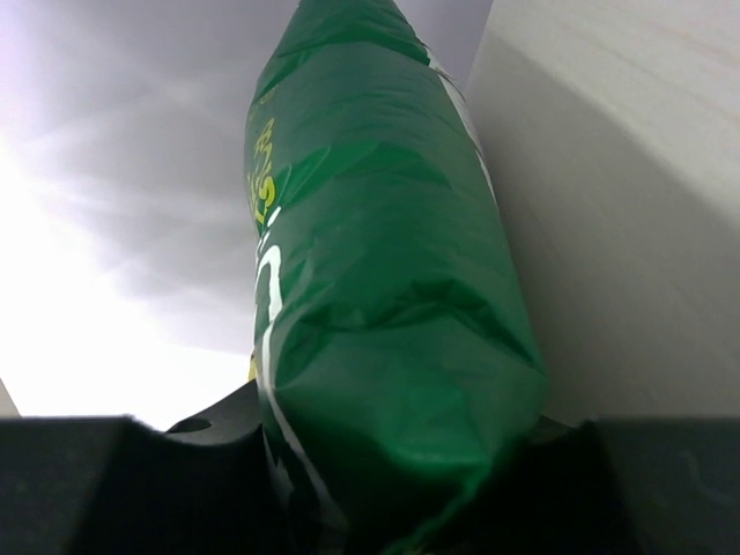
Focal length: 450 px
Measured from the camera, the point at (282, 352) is seven centimetres away.
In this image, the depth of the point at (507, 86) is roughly eighteen centimetres.
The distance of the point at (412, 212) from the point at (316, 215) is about two centimetres.
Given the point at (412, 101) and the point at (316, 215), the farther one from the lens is the point at (412, 101).
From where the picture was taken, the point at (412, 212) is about eight centimetres away.
